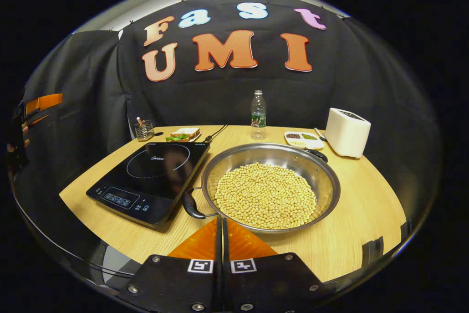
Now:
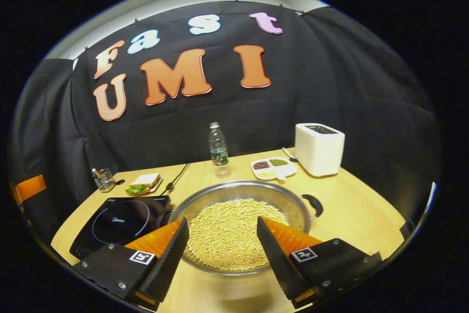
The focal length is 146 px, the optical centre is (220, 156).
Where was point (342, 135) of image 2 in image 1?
[369, 124]
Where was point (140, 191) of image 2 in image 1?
[180, 140]
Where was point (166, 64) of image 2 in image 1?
[217, 39]
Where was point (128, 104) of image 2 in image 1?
[177, 68]
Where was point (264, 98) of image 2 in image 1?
[304, 81]
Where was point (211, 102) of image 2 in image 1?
[255, 76]
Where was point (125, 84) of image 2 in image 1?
[176, 51]
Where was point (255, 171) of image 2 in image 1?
[288, 139]
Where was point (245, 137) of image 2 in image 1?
[282, 112]
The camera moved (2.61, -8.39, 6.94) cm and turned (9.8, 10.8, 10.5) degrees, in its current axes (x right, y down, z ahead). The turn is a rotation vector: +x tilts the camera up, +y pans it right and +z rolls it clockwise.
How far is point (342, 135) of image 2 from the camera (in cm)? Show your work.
Same point in image 1: (369, 124)
Lens distortion: too large to triangulate
Estimated depth ≈ 34.5 cm
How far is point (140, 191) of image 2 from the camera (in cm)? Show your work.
Same point in image 1: (180, 140)
Lens distortion: too large to triangulate
Estimated depth ≈ 45.7 cm
